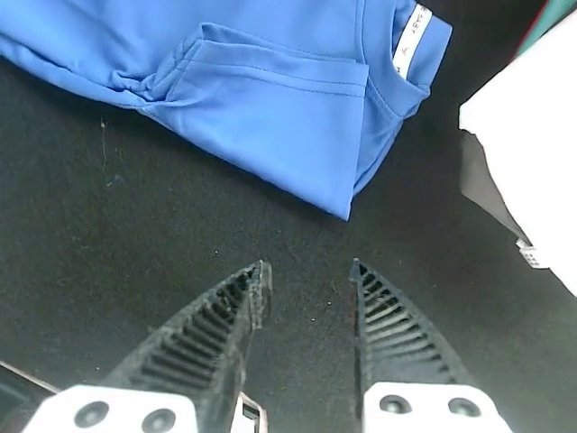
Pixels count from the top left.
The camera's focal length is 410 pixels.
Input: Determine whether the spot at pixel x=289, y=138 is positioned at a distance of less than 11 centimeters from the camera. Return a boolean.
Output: False
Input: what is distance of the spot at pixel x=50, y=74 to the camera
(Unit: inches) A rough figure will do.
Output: Maybe 9 inches.
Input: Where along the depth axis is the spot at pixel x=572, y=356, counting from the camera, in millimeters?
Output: That's 297 millimeters.
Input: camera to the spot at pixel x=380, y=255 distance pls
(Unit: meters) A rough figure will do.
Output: Roughly 0.27 meters from the viewpoint.
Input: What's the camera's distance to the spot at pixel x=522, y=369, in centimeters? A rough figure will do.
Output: Somewhere near 29 centimeters.
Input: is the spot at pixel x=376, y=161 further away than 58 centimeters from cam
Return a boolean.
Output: False
